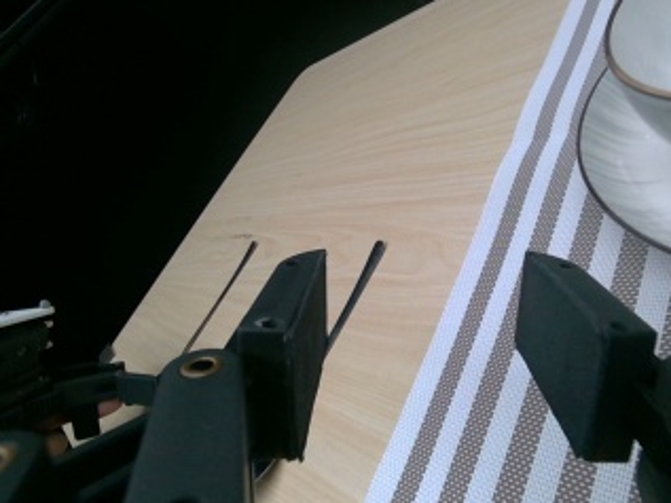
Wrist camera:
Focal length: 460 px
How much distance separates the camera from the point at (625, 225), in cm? 15.6 centimeters
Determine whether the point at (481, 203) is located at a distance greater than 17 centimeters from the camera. yes
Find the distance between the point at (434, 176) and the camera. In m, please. 0.320 meters
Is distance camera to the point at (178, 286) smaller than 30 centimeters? no
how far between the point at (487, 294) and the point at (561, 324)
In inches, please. 6.0 inches
